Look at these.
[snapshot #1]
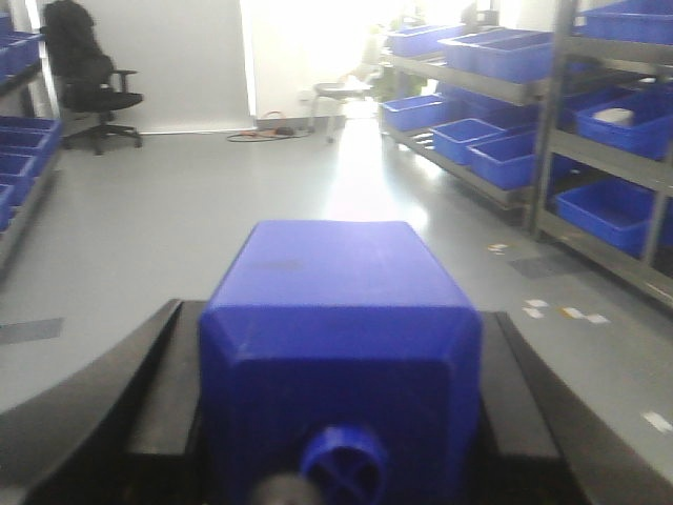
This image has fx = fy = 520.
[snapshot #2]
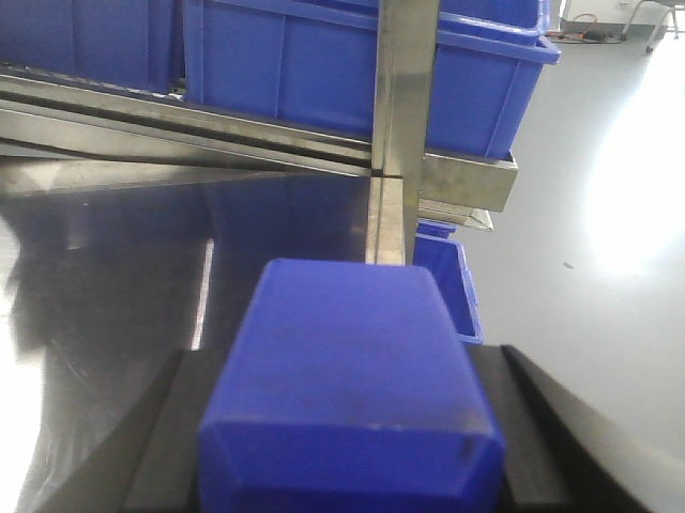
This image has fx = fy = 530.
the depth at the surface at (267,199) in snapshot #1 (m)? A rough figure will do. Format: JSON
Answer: {"value_m": 3.2}
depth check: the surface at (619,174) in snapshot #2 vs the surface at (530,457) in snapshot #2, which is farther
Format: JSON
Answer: {"value": "surface at (619,174) in snapshot #2"}
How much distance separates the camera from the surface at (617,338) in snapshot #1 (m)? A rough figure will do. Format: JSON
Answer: {"value_m": 1.9}
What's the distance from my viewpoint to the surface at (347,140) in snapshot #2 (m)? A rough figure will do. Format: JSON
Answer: {"value_m": 0.7}
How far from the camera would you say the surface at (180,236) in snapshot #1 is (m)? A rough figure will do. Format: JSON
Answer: {"value_m": 2.7}
